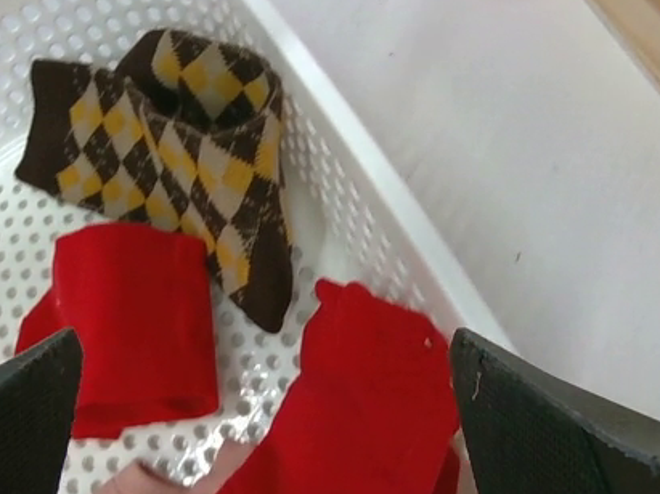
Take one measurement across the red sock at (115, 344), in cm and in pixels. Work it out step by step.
Actual size ≈ 8.8 cm
Edges: (104, 225), (123, 427)
Size in the image = √((123 − 104)² + (427 − 225)²) = 203 px
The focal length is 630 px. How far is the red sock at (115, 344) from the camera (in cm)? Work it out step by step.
Distance from the camera = focal length × actual size / size in the image = 630 × 8.8 / 203 = 27.3 cm
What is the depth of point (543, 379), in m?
0.109
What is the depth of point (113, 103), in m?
0.313
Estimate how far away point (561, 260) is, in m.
0.275
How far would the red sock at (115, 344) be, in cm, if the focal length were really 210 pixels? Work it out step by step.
Distance from the camera = focal length × actual size / size in the image = 210 × 8.8 / 203 = 9.1 cm
